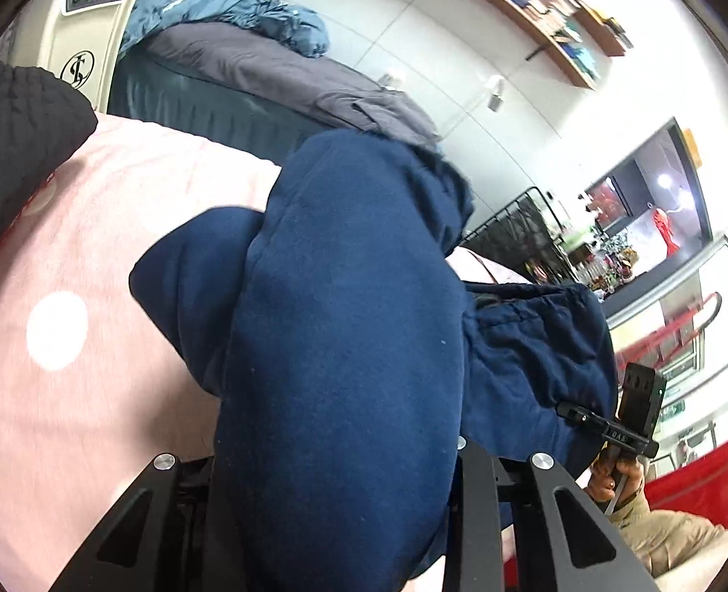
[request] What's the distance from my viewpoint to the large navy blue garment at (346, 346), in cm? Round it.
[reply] 7 cm
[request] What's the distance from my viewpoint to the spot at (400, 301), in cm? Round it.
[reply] 8 cm
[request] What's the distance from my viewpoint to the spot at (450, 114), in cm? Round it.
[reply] 121 cm
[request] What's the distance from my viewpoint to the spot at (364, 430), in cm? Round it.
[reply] 6 cm
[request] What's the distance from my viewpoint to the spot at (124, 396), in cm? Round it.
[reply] 15 cm
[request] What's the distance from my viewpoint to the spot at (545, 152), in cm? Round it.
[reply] 116 cm
